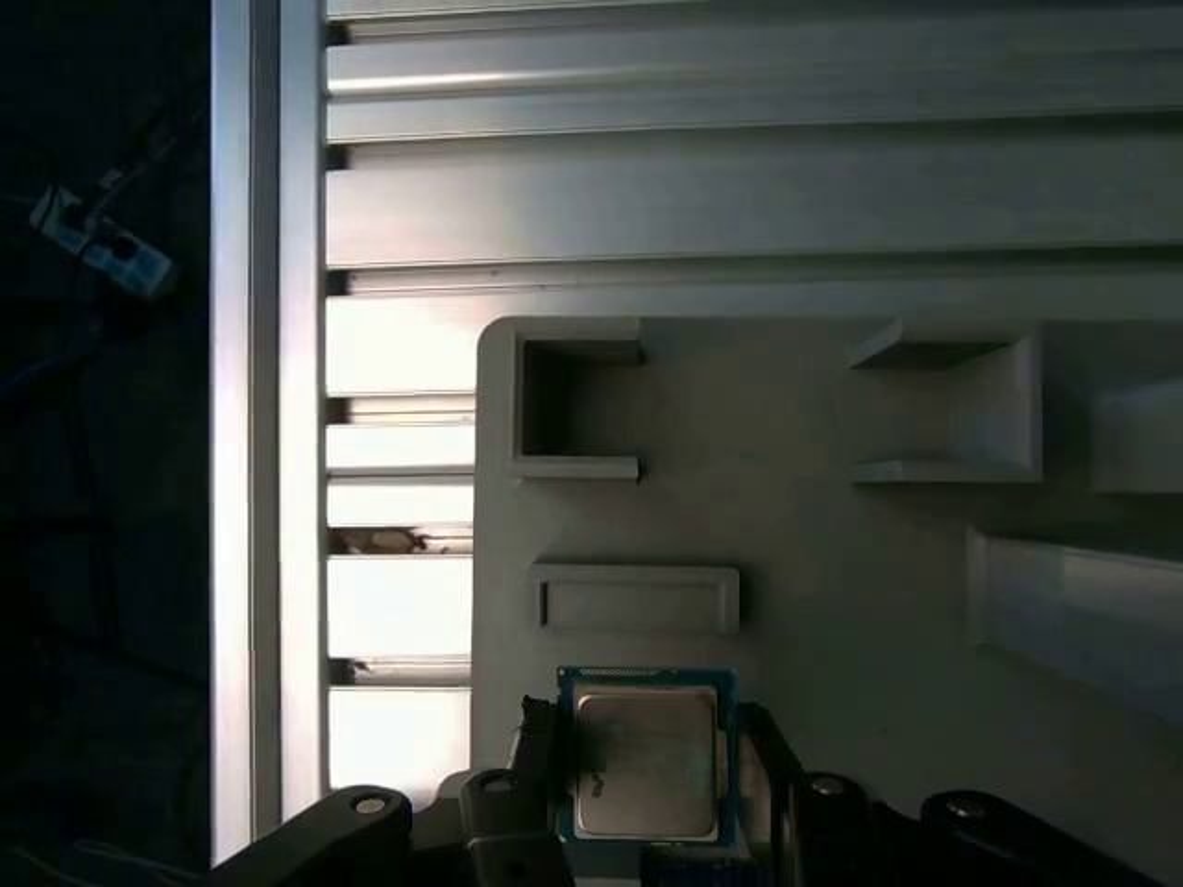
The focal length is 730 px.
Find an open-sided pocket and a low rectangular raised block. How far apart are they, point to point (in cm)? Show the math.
Open-sided pocket: at (573, 398), depth: about 21.2 cm
Low rectangular raised block: at (638, 603), depth: about 20.2 cm
Offset in the image plane: about 6.0 cm
Depth offset = 21.2 - 20.2 = 1.0 cm
Straight-line distance = sqrt(offset in the image plane^2 + depth offset^2) = sqrt(6.0^2 + 1.0^2) = 6.1 cm
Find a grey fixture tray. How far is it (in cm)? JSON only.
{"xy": [832, 557], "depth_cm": 20.7}
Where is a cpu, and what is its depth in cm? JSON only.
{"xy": [644, 749], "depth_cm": 14.8}
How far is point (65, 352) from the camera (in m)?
1.080
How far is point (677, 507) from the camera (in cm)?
21.0
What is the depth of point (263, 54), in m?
0.229
